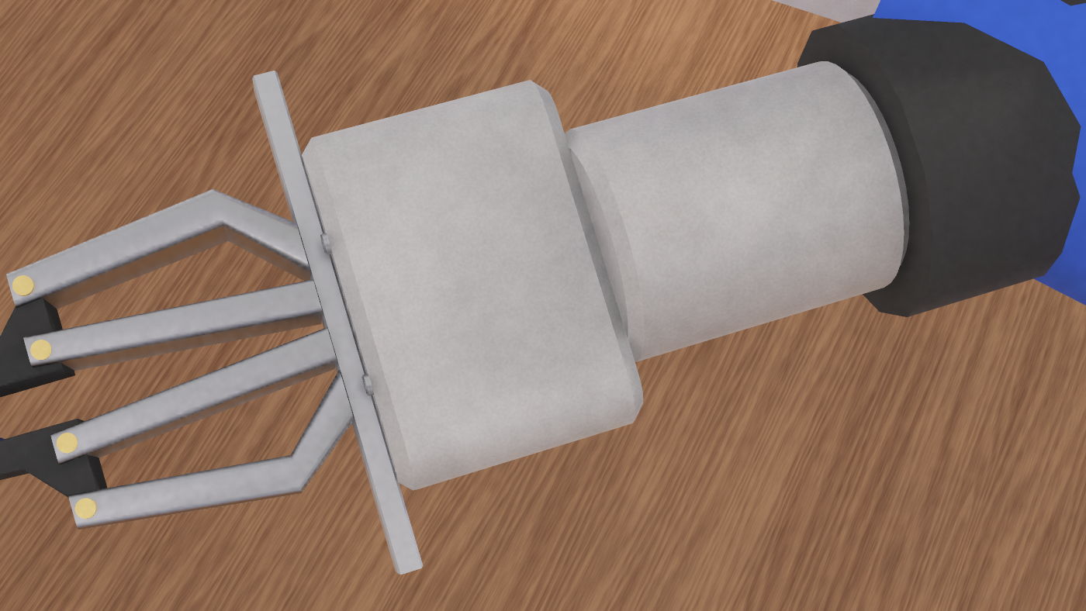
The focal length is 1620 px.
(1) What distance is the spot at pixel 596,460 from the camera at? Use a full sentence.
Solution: Looking through the camera, the spot at pixel 596,460 is about 126.5cm away.
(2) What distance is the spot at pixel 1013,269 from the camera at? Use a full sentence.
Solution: Looking through the camera, the spot at pixel 1013,269 is about 39.3cm away.
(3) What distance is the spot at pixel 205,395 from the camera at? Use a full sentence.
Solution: Looking through the camera, the spot at pixel 205,395 is about 36.3cm away.
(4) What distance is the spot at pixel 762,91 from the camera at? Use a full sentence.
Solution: Looking through the camera, the spot at pixel 762,91 is about 38.6cm away.
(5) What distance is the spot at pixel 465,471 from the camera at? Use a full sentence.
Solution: Looking through the camera, the spot at pixel 465,471 is about 37.6cm away.
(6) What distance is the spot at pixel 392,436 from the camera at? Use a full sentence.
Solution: Looking through the camera, the spot at pixel 392,436 is about 36.9cm away.
